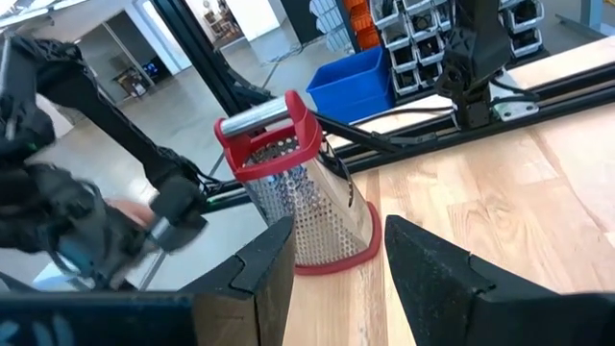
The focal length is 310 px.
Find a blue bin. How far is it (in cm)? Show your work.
Pixel: (351, 80)
Edges: (311, 94), (387, 67)
Size in pixels = √((387 - 311)² + (94 - 67)²) = 81 px
Physical size ≈ 54.6 cm
Distance from the camera = focal length × physical size / size in pixels = 310 × 54.6 / 81 = 209.0 cm
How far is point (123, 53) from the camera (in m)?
4.704
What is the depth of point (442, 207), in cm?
43.7
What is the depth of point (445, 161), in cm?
49.9
